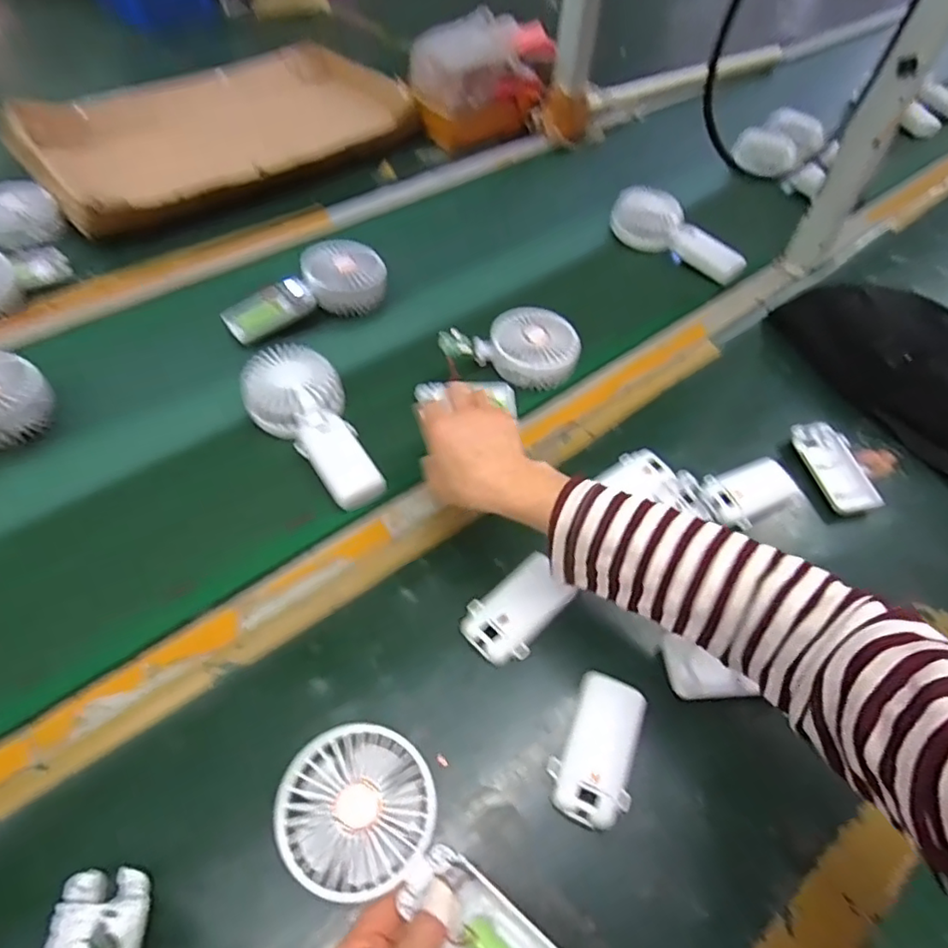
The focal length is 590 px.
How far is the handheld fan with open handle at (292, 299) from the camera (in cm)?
65.7
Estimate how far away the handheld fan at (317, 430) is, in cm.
53.4
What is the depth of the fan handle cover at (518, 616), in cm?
45.7
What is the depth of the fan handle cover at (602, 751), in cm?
40.4
